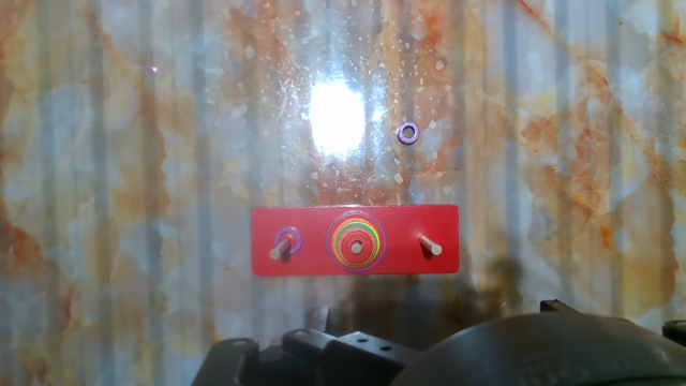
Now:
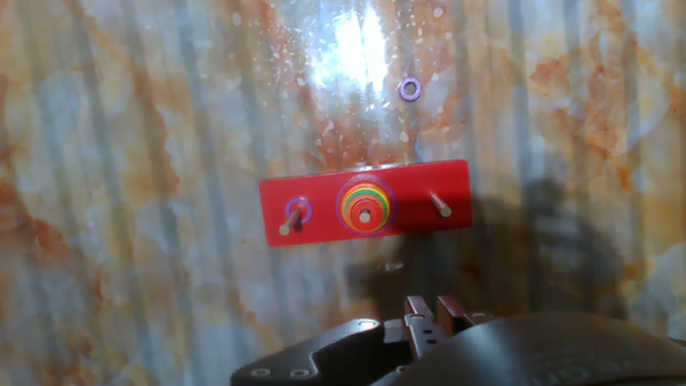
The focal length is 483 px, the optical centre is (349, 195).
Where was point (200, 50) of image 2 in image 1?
[210, 77]
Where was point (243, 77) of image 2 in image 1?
[249, 107]
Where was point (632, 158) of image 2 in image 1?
[614, 218]
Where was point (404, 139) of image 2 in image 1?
[398, 181]
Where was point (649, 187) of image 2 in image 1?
[630, 248]
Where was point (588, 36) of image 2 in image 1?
[578, 101]
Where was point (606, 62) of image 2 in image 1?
[592, 126]
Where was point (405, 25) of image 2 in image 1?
[408, 74]
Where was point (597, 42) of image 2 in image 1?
[585, 106]
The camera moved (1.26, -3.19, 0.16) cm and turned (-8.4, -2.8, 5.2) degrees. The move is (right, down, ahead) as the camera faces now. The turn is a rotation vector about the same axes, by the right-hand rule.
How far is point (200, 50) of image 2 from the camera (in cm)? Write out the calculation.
In image 1: (210, 77)
Lens distortion: small
Corrected for the turn = (210, 77) rotated by (8.4, 2.8, -5.2) degrees = (216, 14)
Parallax in y = 14 − 50 = -36 px
Pixels from centre = 14 − 195 = -181 px
Depth = (focal length × move down − pixels from centre × move ahead) ÷ parallax = (483 × (-3.19) − (-181) × 0.16) ÷ (-36) = (-1540.77 − (-28.96)) ÷ (-36) = -1511.81 ÷ (-36) = 42.0 cm
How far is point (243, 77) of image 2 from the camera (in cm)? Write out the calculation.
In image 1: (249, 107)
Lens distortion: small
Corrected for the turn = (249, 107) rotated by (8.4, 2.8, -5.2) degrees = (259, 41)
Parallax in y = 41 − 77 = -36 px
Pixels from centre = 41 − 195 = -154 px
Depth = (focal length × move down − pixels from centre × move ahead) ÷ parallax = (483 × (-3.19) − (-154) × 0.16) ÷ (-36) = (-1540.77 − (-24.64)) ÷ (-36) = -1516.13 ÷ (-36) = 42.1 cm
